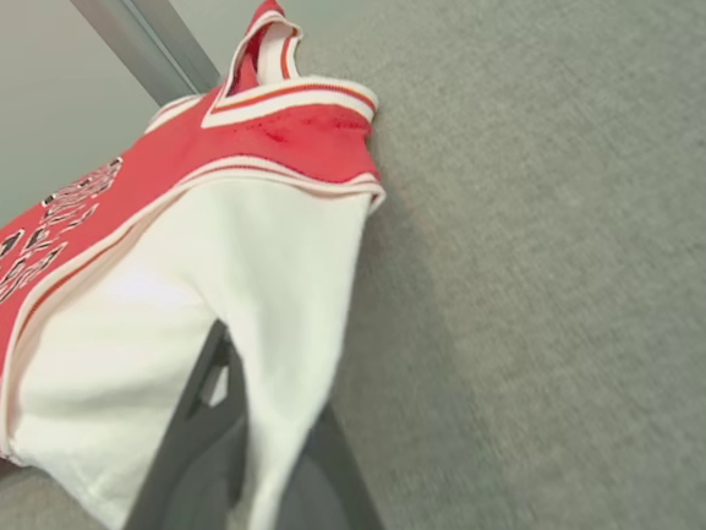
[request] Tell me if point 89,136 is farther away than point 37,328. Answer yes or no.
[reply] yes
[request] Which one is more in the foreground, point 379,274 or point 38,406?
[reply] Pretty sure it's point 38,406.
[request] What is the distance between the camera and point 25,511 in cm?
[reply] About 18.5 cm from the camera.
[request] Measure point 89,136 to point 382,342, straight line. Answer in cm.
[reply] It comes to 56.3 cm.
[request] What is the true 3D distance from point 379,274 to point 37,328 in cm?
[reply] I'd say 10.7 cm.
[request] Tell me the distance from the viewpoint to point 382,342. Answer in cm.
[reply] Maybe 17.5 cm.
